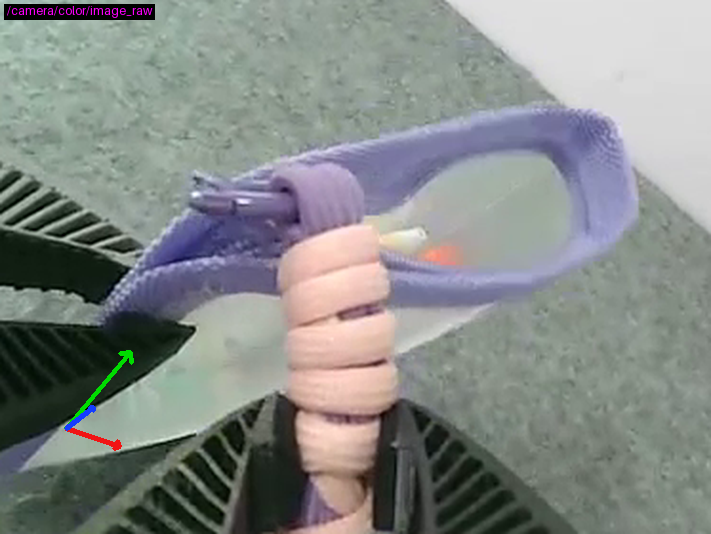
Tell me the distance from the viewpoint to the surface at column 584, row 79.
0.541 metres.

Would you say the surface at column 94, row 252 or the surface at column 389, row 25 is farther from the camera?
The surface at column 389, row 25.

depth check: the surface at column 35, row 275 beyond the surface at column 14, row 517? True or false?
False.

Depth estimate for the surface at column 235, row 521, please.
0.097 metres.

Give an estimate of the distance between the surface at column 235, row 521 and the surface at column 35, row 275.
0.095 metres.

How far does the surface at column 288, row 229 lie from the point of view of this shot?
0.119 metres.

